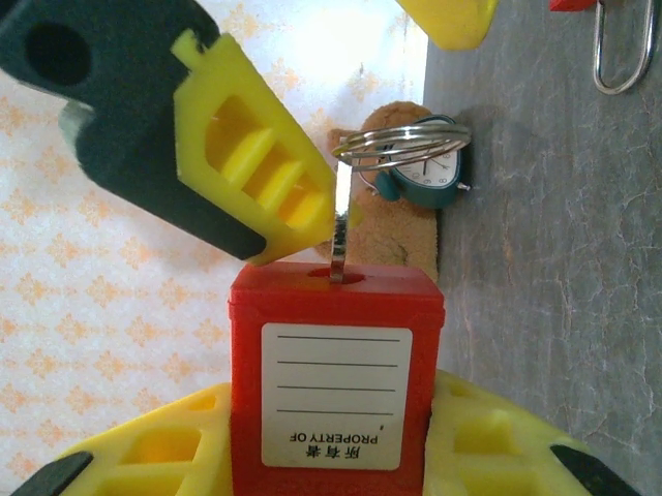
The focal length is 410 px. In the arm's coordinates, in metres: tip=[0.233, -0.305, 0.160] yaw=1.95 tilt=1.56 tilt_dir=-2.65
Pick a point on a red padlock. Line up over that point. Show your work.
Red padlock: at (336, 377)
Spot straight below the gripper: right of the picture
Gap right in the picture ~ 0.022 m (measured parallel to the ground, though from here the point appears left of the landing spot)
Gap up in the picture ~ -0.012 m
Picture right, in the arm's axes = (cos(yaw), sin(yaw)) = (cos(1.95), sin(1.95)) = (-0.370, 0.929)
Picture up, in the arm's axes = (-sin(yaw), cos(yaw)) = (-0.929, -0.370)
Move = gap right * picture right + gap up * picture up = 0.022 * (-0.370, 0.929) + (-0.012) * (-0.929, -0.370) = (0.003, 0.025) m
Goal = tip + move = (0.233, -0.305) + (0.003, 0.025) = (0.236, -0.280) m
Length of the move = sqrt(0.003**2 + 0.025**2) = 0.025 m
Already lined up (within 0.02 m)? 0.025 >= 0.02, so no
